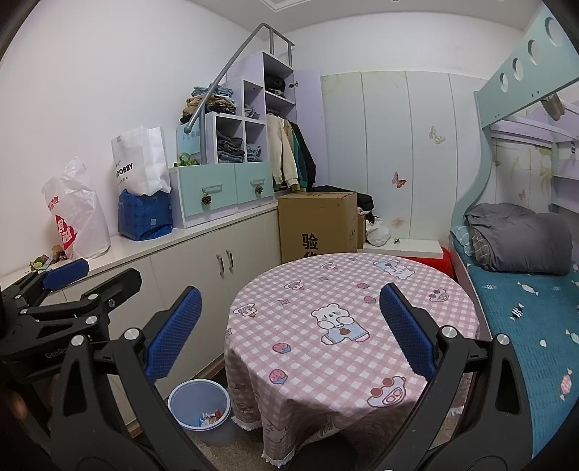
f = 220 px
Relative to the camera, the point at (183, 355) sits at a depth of 0.810 m.
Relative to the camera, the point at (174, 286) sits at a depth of 0.800 m.
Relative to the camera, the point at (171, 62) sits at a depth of 1.023 m.
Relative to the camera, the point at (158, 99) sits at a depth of 1.023 m.
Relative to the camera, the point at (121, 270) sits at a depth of 0.587 m.
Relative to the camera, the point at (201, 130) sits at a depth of 1.034 m.
